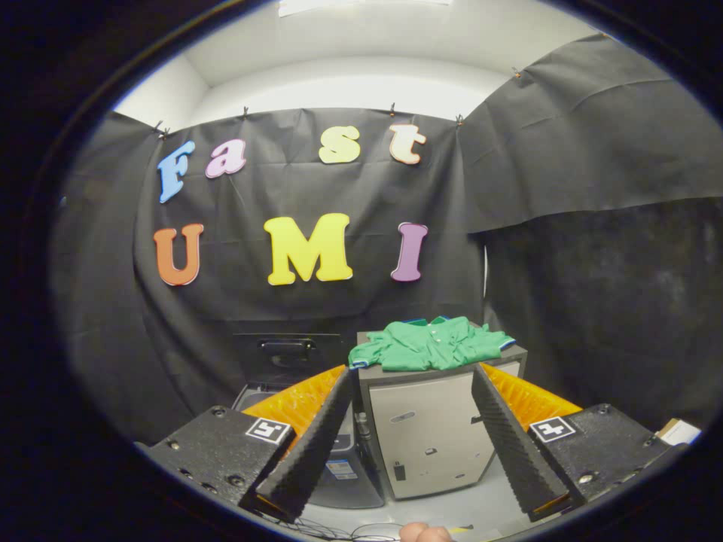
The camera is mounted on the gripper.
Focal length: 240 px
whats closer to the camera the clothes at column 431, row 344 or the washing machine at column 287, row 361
The clothes
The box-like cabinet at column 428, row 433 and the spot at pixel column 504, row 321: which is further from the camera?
The spot at pixel column 504, row 321
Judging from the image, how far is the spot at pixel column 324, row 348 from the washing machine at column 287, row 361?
Roughly 14.1 centimeters
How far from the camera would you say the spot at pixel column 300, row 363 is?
Roughly 70.5 centimeters
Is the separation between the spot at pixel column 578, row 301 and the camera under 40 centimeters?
Nope
